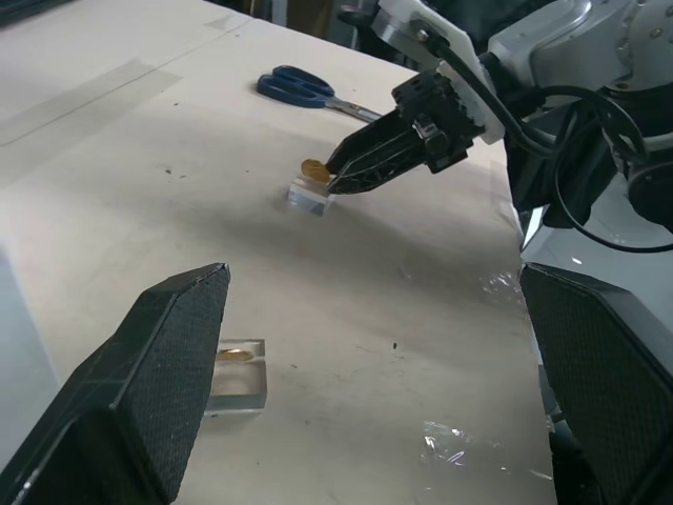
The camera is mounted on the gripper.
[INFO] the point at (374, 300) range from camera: 25.8 cm
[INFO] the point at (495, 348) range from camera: 25.3 cm
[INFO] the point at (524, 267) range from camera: 10.3 cm
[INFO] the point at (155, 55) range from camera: 43.8 cm
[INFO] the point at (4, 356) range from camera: 17.6 cm
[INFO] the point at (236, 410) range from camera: 18.6 cm
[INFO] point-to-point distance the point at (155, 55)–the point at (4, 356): 37.0 cm
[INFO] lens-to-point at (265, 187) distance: 31.6 cm
